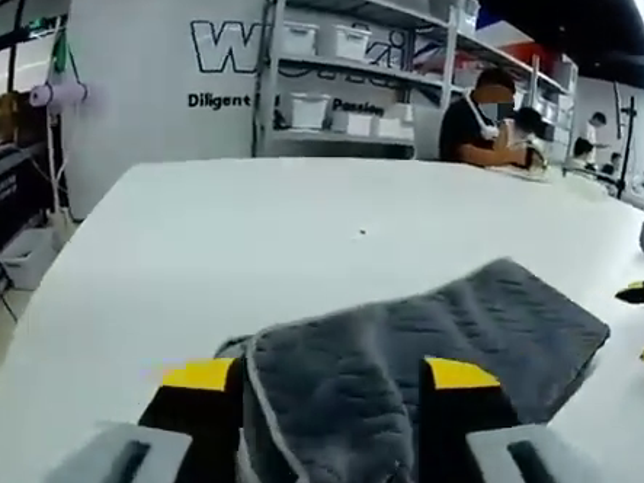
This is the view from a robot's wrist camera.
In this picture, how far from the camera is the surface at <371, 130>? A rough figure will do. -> about 8 feet
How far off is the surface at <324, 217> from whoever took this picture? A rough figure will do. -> about 2 feet
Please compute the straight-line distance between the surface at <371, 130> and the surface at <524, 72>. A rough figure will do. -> about 8 feet
